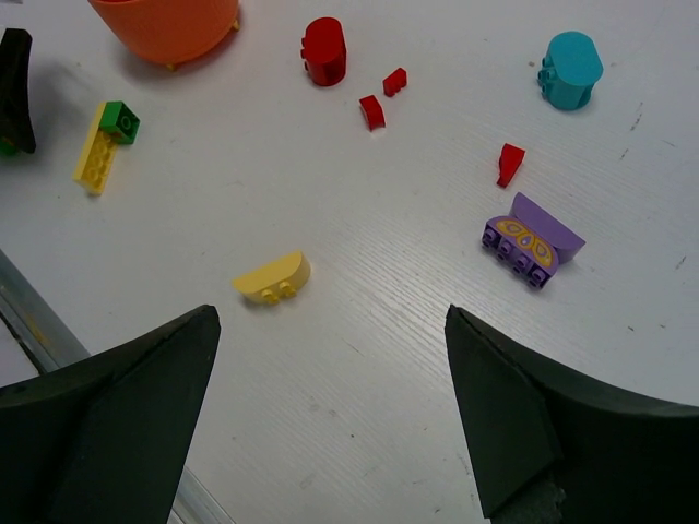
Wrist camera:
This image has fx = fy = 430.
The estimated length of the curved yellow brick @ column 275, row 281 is 5.9cm.
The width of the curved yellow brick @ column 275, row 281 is 3.0cm.
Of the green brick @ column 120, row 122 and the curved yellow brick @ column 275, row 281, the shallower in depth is the curved yellow brick.
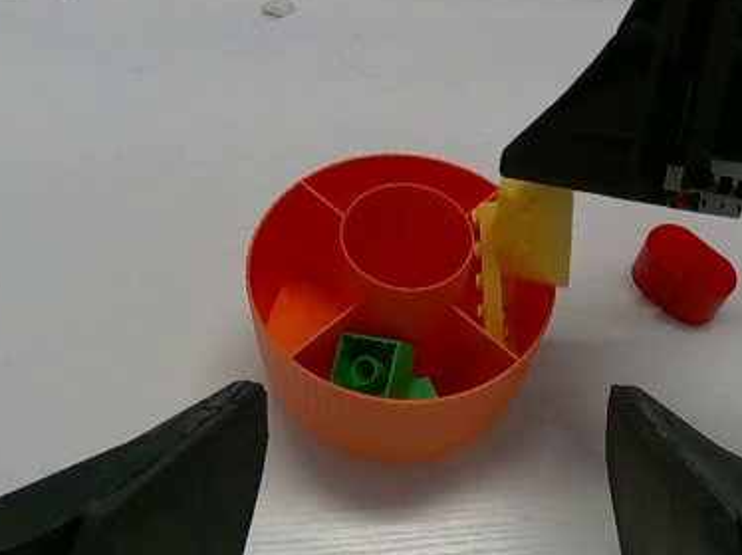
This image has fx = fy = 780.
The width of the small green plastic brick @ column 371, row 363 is 2.5cm.
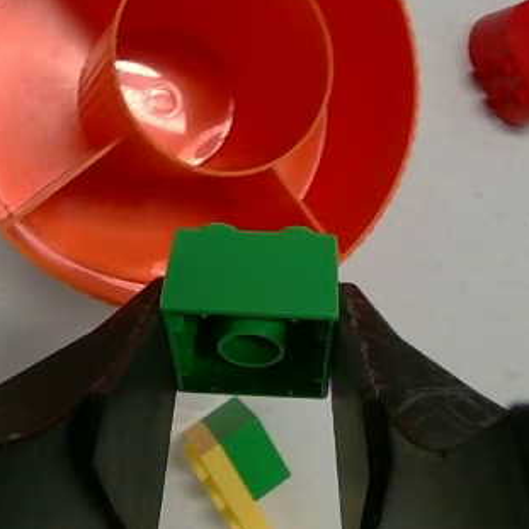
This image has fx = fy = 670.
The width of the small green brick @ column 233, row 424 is 1.9cm.
